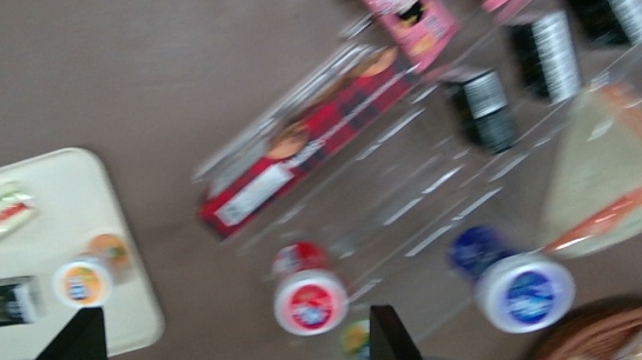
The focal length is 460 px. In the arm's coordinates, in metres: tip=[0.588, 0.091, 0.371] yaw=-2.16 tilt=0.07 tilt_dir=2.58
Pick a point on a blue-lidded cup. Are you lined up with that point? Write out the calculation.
Blue-lidded cup: at (525, 288)
Going straight down, the gripper lands at: (260, 154)
Offset right in the image ≈ 0.189 m
Offset up in the image ≈ -0.077 m
Image right, in the arm's axes = (cos(yaw), sin(yaw)) = (cos(-2.16), sin(-2.16)) = (-0.556, -0.831)
Image up, in the arm's axes = (-sin(yaw), cos(yaw)) = (0.831, -0.556)
Move = offset right × image right + offset up × image up = 0.189 × (-0.556, -0.831) + (-0.077) × (0.831, -0.556) = (-0.169, -0.114) m
Target = tip + move = (0.588, 0.091) + (-0.169, -0.114) = (0.419, -0.023) m
Length of the move = √((-0.169)² + (-0.114)²) = 0.204 m
Lined up (within 0.02 m)? 0.204 ≥ 0.02, so no
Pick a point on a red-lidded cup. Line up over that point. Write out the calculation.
Red-lidded cup: at (310, 299)
Going straight down, the gripper lands at: (260, 154)
Offset right in the image ≈ 0.041 m
Offset up in the image ≈ -0.113 m
Image right, in the arm's axes = (cos(yaw), sin(yaw)) = (cos(-2.16), sin(-2.16)) = (-0.556, -0.831)
Image up, in the arm's axes = (-sin(yaw), cos(yaw)) = (0.831, -0.556)
Move = offset right × image right + offset up × image up = 0.041 × (-0.556, -0.831) + (-0.113) × (0.831, -0.556) = (-0.117, 0.029) m
Target = tip + move = (0.588, 0.091) + (-0.117, 0.029) = (0.471, 0.120) m
Length of the move = √((-0.117)² + 0.029²) = 0.121 m
Lined up before the move (within 0.02 m)? 0.121 ≥ 0.02, so no
